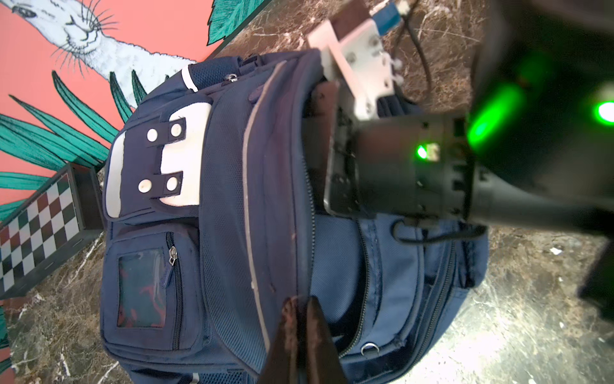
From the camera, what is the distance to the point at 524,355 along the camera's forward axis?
202 millimetres

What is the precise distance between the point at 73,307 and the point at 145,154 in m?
0.327

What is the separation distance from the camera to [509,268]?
0.707 ft

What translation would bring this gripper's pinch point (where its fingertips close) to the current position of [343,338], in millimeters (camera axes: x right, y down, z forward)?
(31, 58, 69)

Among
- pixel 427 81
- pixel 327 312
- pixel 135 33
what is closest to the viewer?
pixel 327 312

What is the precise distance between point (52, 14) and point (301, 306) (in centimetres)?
45.8

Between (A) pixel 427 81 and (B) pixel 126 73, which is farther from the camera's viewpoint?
(B) pixel 126 73

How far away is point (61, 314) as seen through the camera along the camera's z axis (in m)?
0.374

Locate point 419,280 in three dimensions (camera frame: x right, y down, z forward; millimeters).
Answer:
(94, 71, 173)

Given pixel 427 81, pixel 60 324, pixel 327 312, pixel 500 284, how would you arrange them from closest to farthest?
pixel 327 312 → pixel 500 284 → pixel 427 81 → pixel 60 324

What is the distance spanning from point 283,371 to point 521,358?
0.276 metres

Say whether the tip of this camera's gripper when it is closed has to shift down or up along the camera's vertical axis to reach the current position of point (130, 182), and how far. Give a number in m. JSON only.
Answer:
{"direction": "up", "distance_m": 0.055}

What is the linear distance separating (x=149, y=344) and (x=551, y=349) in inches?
15.67

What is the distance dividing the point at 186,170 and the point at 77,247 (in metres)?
0.330

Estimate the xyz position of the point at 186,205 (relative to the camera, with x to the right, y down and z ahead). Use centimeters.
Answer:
(-12.2, 1.8, 22.8)

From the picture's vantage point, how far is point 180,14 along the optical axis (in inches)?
13.58

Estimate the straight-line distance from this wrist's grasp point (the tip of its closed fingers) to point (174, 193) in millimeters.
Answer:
202

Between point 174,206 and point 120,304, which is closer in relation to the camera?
point 174,206

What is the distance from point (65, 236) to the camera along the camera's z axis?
35.9cm

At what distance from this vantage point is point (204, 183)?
7.86 inches

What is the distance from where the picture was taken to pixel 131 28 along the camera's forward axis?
32.8cm

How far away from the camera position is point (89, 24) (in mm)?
304

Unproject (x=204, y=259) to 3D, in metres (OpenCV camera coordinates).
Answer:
(-0.088, 0.061, 0.194)

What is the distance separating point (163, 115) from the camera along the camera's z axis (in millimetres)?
253

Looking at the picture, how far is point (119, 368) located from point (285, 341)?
1.389 ft

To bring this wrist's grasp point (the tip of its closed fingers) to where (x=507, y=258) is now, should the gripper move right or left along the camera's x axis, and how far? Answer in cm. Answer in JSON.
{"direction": "right", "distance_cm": 20.8}
